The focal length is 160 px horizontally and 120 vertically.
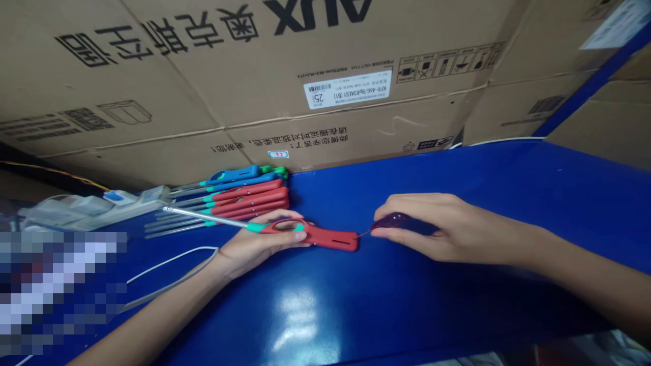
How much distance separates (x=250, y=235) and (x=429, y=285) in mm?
257

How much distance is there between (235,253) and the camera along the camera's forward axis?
0.192 meters

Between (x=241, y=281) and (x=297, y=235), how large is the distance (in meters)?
0.114

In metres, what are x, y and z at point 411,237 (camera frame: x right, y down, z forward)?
(0.072, 0.065, 0.147)

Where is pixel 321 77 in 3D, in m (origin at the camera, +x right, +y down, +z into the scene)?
(-0.014, -0.217, 0.255)

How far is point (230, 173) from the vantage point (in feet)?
1.158

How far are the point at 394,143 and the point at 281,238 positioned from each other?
361mm

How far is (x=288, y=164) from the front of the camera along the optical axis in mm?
405

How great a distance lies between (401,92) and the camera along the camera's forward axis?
0.290 meters

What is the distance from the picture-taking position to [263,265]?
229mm

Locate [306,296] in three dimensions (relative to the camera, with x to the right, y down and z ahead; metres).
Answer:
(-0.032, 0.199, 0.217)

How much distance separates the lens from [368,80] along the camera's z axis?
0.267 metres

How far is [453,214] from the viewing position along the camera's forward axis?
0.119 metres

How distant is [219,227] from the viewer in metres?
0.306

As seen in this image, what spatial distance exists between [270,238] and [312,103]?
0.956ft

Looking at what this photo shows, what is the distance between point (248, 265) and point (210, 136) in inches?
12.33

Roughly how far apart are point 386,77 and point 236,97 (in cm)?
24.9

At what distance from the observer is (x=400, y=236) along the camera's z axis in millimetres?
151
